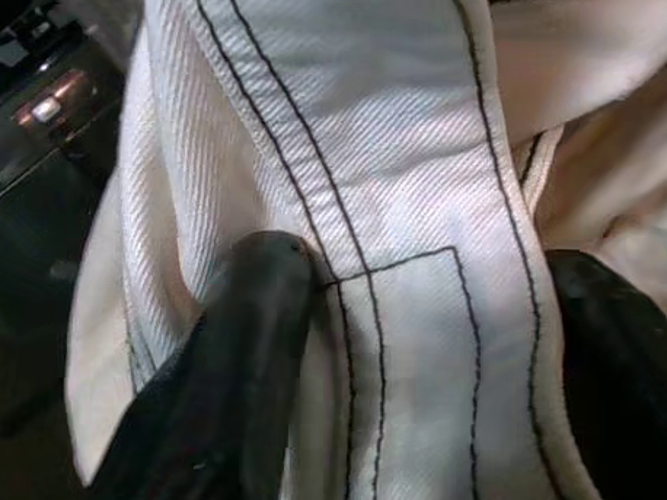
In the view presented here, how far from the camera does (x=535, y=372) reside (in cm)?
7.4

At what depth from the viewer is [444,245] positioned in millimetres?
85

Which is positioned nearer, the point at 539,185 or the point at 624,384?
the point at 624,384

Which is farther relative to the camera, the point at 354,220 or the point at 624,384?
the point at 354,220

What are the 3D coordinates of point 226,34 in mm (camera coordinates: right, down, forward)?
(-14, -28, 76)

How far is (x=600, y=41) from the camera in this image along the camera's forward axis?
0.273ft

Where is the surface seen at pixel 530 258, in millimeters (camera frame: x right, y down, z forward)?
(27, 1, 79)

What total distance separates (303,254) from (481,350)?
3.1 centimetres

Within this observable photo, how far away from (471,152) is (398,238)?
1.7 cm

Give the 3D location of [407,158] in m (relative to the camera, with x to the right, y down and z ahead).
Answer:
(0.011, -0.013, 0.084)

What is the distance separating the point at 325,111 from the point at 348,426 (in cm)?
4.8

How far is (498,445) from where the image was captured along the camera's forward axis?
0.244ft

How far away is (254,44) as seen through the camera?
0.250ft

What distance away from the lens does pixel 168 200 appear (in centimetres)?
9.7

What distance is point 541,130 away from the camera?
9.3 cm

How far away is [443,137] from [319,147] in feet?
0.06

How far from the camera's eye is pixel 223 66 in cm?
8.0

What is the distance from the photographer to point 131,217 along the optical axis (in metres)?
0.10
